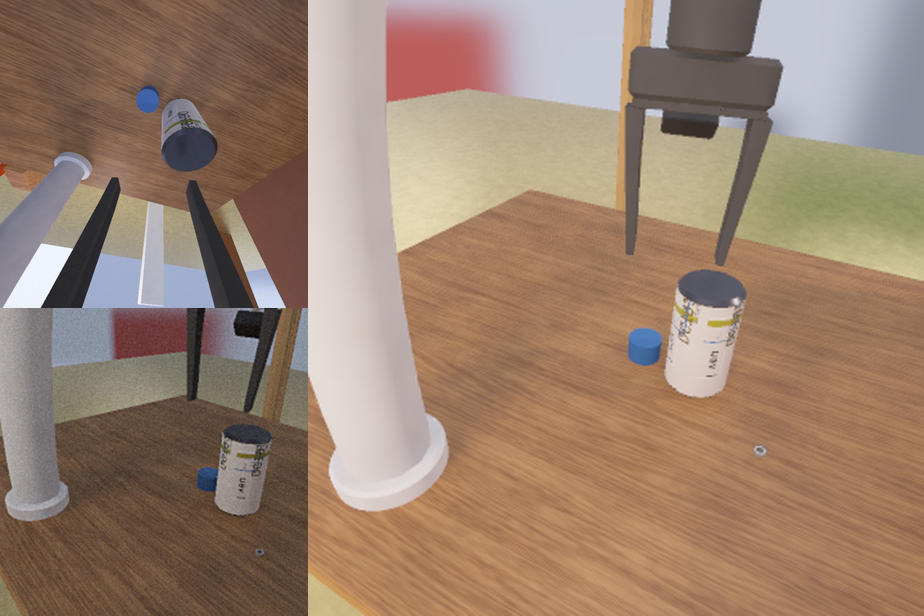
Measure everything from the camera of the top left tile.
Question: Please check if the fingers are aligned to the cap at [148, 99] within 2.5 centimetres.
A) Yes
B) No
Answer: B) No

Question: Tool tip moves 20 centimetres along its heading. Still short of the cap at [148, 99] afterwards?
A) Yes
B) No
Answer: B) No

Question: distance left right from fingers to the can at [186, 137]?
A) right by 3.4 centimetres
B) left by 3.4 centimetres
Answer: A) right by 3.4 centimetres

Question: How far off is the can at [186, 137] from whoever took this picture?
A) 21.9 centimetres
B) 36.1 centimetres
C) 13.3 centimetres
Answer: C) 13.3 centimetres

